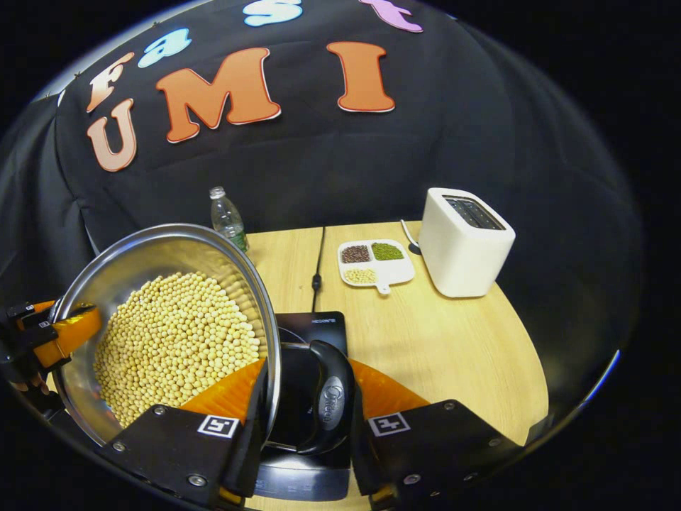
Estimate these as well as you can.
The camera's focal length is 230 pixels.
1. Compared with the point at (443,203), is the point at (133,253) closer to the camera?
yes
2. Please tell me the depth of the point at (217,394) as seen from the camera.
~77 mm
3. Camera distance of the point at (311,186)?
~645 mm
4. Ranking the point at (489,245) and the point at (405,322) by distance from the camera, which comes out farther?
the point at (405,322)
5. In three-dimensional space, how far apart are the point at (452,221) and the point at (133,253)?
~441 mm
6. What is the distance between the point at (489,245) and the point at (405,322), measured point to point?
~200 mm
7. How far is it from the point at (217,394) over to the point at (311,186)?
~646 mm
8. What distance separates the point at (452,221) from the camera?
~339 mm
